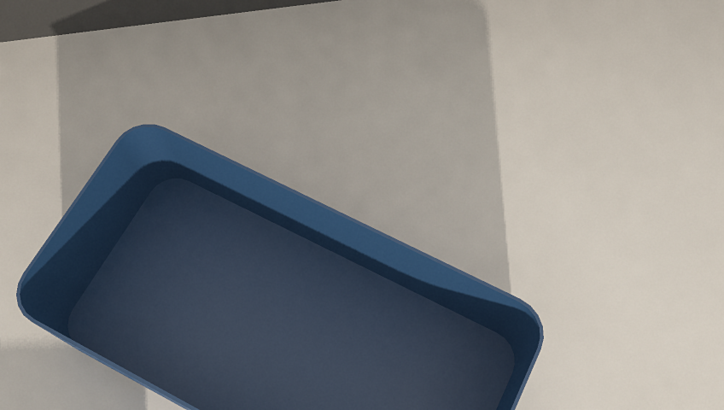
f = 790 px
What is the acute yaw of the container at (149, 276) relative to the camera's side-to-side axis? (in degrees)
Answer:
Approx. 27°
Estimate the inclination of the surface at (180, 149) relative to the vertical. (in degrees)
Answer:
Approx. 0°
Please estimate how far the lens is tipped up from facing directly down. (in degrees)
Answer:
Approx. 22°
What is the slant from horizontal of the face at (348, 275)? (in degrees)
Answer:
Approx. 0°
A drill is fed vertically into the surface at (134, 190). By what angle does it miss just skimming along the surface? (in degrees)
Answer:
Approx. 0°
